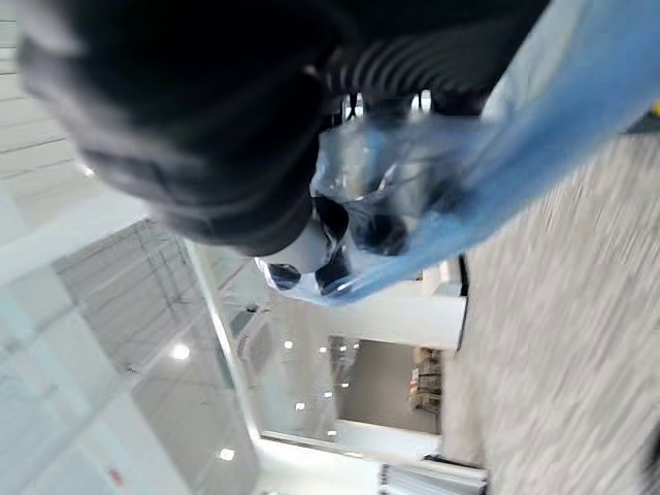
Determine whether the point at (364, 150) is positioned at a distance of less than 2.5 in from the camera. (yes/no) No
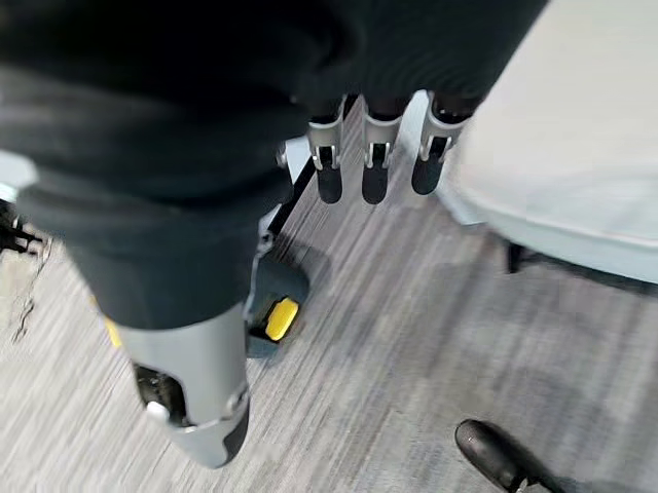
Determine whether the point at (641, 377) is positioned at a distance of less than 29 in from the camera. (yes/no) Yes
